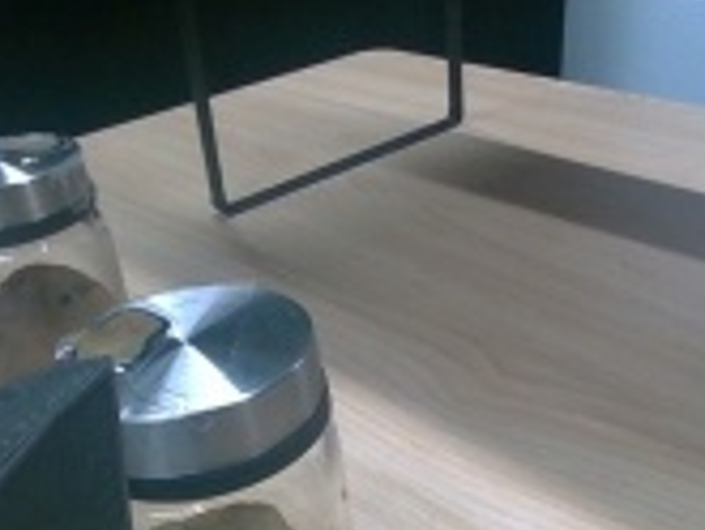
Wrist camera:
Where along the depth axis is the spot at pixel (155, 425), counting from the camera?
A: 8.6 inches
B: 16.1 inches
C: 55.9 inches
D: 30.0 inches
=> A
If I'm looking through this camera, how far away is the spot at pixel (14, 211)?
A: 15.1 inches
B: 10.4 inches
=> A
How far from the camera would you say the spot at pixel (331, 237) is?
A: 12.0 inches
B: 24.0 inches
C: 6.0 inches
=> B
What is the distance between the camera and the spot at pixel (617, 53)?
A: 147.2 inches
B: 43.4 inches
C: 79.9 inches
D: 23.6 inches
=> C
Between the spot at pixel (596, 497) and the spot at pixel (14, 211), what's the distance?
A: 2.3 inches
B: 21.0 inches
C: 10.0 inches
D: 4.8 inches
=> C
